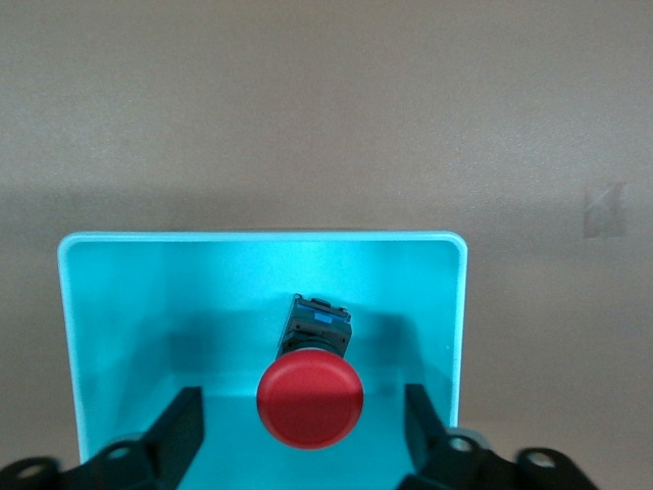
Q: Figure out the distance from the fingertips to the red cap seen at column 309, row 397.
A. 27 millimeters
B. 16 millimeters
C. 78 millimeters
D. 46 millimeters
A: A
